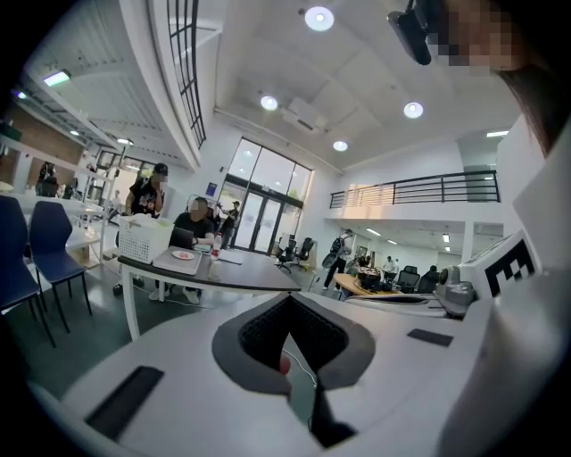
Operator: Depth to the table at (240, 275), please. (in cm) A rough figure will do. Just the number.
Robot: 90
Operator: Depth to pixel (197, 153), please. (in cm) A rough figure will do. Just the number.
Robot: 322
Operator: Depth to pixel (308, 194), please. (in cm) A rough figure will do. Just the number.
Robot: 581
